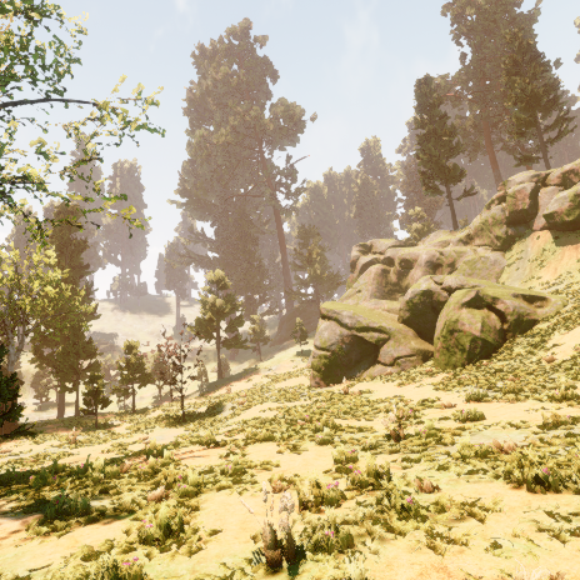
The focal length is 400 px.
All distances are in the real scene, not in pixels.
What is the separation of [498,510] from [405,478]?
1.85 m

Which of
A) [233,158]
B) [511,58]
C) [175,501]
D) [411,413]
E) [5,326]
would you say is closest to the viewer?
[175,501]

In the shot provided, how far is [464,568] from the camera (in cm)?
399

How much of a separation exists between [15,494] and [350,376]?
57.6 ft

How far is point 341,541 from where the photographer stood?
14.8 ft

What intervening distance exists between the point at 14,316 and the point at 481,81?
200ft

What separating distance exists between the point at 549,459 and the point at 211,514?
212 inches

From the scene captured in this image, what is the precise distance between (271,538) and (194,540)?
1.35 metres

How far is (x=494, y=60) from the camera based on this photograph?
175 ft

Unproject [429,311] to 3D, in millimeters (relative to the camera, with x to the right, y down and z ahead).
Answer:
(7719, 1225, 22916)

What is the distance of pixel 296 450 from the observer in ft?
31.5

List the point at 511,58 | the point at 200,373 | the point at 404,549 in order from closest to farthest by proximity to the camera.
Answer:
the point at 404,549 → the point at 511,58 → the point at 200,373

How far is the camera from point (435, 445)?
8.56 metres

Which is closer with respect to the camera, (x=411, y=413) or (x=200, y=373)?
(x=411, y=413)

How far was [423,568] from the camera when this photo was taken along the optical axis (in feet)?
13.3

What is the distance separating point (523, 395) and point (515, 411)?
1.76 meters

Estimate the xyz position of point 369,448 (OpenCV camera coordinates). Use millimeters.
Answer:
(1745, 3536, 9072)

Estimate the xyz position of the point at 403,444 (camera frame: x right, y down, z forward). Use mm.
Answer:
(2419, 3344, 8832)

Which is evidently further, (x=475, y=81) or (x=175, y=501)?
(x=475, y=81)

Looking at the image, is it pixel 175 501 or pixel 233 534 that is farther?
pixel 175 501

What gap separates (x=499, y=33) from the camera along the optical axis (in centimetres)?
5191

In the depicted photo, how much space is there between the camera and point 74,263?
44204mm

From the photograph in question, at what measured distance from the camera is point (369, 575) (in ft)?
13.1
